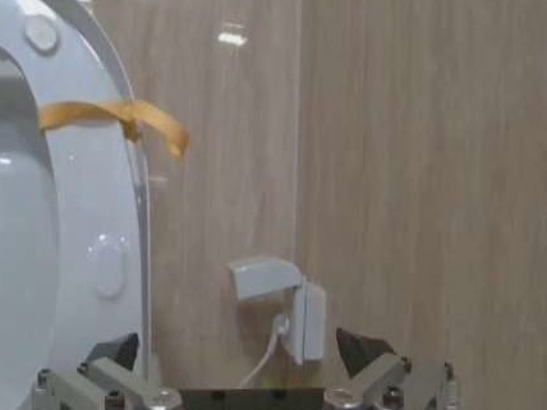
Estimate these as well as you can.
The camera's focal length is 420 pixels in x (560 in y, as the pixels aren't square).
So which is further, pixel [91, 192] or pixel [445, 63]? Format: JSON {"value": "pixel [445, 63]"}
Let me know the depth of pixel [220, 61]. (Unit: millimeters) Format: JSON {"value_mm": 769}
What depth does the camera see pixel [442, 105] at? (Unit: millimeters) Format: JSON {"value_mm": 521}
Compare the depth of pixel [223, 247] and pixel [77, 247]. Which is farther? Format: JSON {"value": "pixel [223, 247]"}
